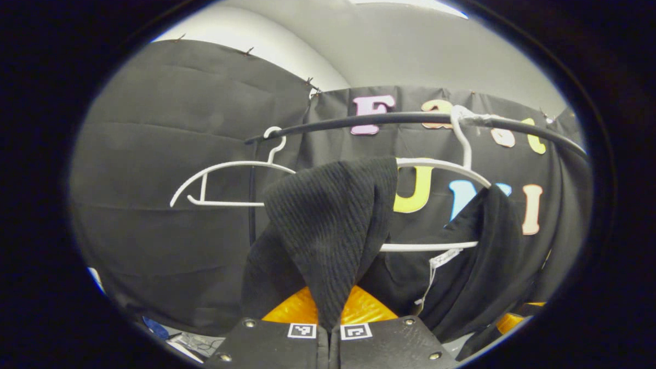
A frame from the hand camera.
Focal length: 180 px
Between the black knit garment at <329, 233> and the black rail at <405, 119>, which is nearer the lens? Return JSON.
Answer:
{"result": "black knit garment"}
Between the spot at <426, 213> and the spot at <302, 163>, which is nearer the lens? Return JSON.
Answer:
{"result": "spot at <426, 213>"}
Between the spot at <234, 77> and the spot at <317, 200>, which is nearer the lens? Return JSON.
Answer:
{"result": "spot at <317, 200>"}
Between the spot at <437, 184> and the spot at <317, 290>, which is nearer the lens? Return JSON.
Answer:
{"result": "spot at <317, 290>"}
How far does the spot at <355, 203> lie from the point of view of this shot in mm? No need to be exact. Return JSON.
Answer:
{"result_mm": 99}
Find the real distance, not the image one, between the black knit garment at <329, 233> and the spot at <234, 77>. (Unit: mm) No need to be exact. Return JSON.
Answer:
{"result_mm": 1173}
